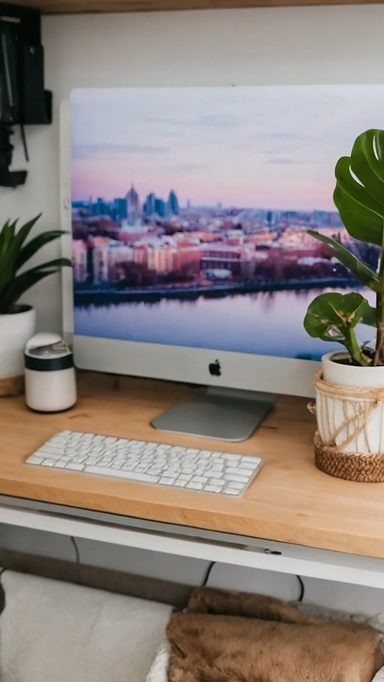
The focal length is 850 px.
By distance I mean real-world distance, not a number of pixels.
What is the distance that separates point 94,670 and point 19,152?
1132mm

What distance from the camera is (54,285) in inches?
76.5

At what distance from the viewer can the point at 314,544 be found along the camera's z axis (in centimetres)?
120

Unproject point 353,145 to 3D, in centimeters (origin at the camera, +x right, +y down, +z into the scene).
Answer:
(24, -29, 127)

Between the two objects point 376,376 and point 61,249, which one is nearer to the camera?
point 376,376

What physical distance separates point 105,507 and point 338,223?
0.62 metres

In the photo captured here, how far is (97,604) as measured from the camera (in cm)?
186

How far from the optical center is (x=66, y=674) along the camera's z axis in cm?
181

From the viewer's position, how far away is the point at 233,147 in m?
1.49

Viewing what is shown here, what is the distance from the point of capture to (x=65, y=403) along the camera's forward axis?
1.65 meters

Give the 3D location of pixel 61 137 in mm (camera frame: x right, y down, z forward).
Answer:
(-255, -399, 1645)

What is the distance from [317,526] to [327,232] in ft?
1.73

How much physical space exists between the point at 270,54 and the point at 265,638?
1.10m

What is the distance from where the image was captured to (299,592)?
72.2 inches

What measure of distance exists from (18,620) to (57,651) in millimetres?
124

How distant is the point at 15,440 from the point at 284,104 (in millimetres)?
750

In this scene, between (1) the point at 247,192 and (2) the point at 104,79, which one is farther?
(2) the point at 104,79

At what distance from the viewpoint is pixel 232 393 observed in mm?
1695

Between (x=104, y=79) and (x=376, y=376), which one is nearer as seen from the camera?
(x=376, y=376)

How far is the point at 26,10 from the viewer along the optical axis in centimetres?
175

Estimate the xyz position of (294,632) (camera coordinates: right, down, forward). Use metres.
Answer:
(0.19, 0.53, 1.59)
